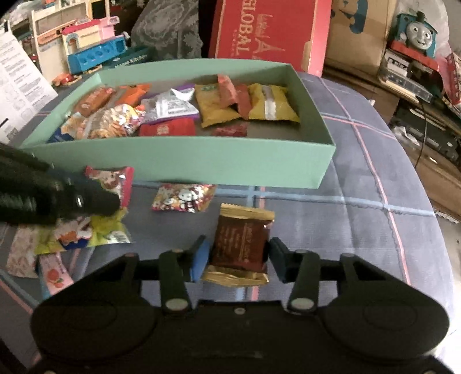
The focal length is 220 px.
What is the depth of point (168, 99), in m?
0.26
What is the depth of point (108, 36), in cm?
68.3
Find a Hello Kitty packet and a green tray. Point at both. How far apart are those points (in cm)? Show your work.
Hello Kitty packet: at (184, 198), depth ≈ 18.8 cm
Green tray: at (202, 161), depth ≈ 19.0 cm
Difference in the image plane ≈ 3.7 cm
Depth difference = 19.0 − 18.8 = 0.2 cm
Straight-line distance = √(difference in the image plane² + depth difference²) = √(3.7² + 0.2²) = 3.7 cm
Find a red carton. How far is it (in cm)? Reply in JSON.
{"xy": [268, 32], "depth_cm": 48.4}
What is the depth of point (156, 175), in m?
0.20
